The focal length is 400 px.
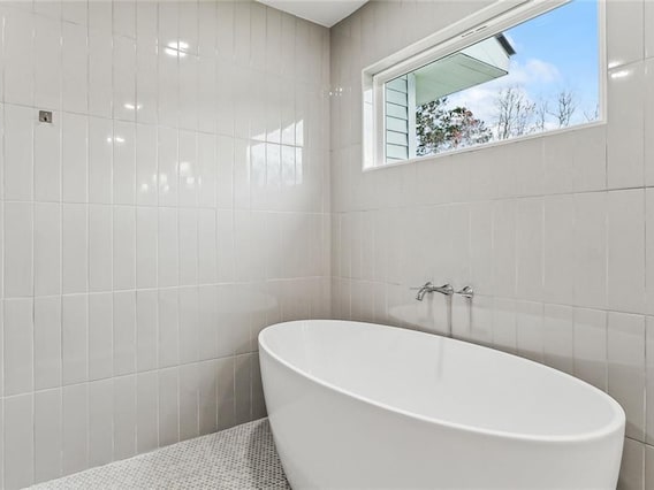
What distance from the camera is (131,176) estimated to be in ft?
6.68

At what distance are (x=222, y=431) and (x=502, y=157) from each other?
6.86ft

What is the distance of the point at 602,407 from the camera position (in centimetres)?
129

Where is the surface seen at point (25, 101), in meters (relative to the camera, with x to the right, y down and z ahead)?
(-1.34, -0.64, 1.76)

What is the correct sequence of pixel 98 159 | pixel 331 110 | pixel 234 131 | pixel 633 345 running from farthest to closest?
pixel 331 110 → pixel 234 131 → pixel 98 159 → pixel 633 345

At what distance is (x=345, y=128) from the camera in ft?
8.96

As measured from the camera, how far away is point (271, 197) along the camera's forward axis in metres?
2.55

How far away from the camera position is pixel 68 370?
1.87 meters

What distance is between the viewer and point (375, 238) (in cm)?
251

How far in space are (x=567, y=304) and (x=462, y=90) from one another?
1.24 meters

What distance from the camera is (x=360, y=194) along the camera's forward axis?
2622mm

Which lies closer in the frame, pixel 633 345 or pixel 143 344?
pixel 633 345

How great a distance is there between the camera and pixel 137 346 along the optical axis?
2065mm

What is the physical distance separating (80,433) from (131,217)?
1.07m

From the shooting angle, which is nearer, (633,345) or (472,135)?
(633,345)

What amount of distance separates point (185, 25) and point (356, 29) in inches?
42.9

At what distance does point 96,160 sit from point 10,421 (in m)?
1.23

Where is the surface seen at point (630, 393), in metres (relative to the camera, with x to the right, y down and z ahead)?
(1.08, 0.53, 1.47)

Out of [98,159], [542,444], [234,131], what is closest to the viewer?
[542,444]

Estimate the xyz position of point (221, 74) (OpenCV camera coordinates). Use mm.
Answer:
(-617, -999, 2347)

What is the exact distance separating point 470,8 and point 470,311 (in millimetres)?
1464

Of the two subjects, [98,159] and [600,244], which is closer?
[600,244]

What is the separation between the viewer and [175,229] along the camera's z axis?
2.17 meters
